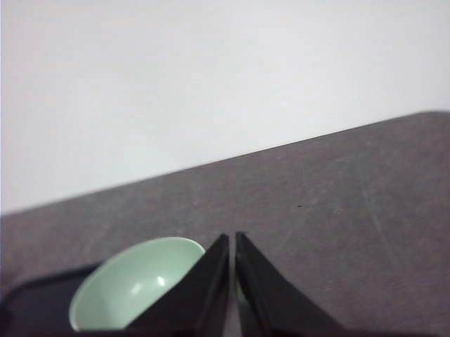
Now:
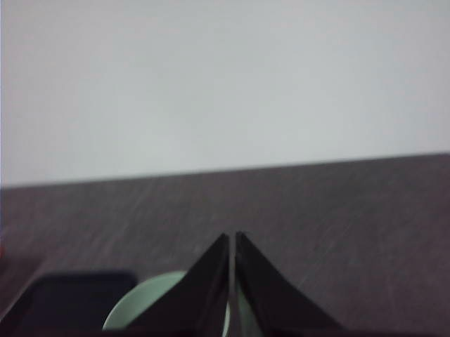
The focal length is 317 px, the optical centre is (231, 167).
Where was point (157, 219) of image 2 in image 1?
[139, 215]
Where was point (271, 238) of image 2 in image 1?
[255, 208]
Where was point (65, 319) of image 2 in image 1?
[44, 315]
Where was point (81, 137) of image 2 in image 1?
[55, 153]
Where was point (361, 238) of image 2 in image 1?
[344, 190]
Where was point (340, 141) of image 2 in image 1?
[313, 114]
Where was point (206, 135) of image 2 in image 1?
[180, 130]
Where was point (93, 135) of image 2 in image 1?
[66, 149]
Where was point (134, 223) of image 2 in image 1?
[115, 223]
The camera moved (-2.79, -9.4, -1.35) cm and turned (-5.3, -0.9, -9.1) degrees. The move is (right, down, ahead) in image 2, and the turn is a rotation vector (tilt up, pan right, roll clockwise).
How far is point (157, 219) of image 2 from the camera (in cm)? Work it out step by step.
Match in image 1: (139, 215)
Lens distortion: small
With the camera's turn undone = (139, 215) rotated by (5.3, 0.9, 9.1) degrees = (141, 171)
Disparity in y = 171 - 219 = -48 px
Pixels from centre = 171 - 167 = 4 px
Depth = (focal length × move down - pixels from centre × move ahead) / disparity = (317 × (-9.4) - 4 × (-1.35)) / (-48) = (-2979.8 - (-5.4)) / (-48) = -2974.4 / (-48) = 62.0 cm
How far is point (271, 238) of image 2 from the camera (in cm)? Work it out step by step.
Match in image 1: (255, 208)
Lens distortion: small
With the camera's turn undone = (255, 208) rotated by (5.3, 0.9, 9.1) degrees = (255, 182)
Disparity in y = 182 - 238 = -56 px
Pixels from centre = 182 - 167 = 15 px
Depth = (focal length × move down - pixels from centre × move ahead) / disparity = (317 × (-9.4) - 15 × (-1.35)) / (-56) = (-2979.8 - (-20.25)) / (-56) = -2959.55 / (-56) = 52.8 cm
